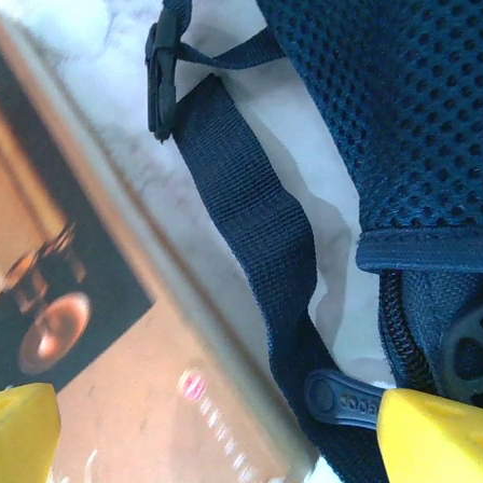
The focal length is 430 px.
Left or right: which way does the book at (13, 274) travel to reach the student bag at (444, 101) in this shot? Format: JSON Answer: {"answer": "right"}
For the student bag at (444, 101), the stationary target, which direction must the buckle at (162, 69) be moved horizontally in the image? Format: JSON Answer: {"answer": "right"}
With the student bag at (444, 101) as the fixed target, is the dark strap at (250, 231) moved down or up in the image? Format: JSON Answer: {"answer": "up"}
